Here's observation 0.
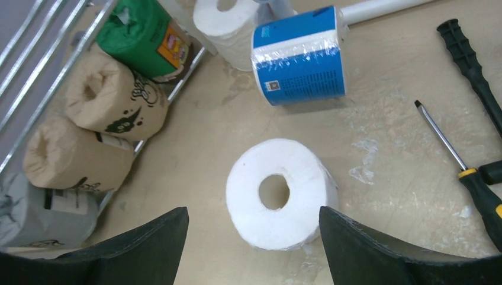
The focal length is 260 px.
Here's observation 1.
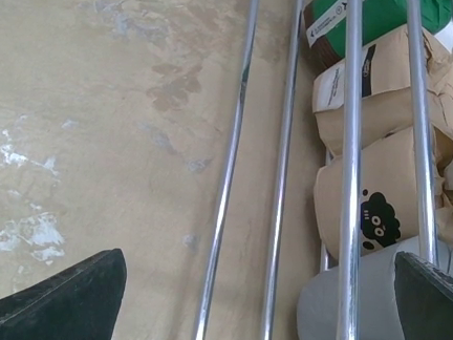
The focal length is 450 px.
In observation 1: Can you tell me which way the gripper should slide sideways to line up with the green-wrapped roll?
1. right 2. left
1
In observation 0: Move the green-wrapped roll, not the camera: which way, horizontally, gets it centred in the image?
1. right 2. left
1
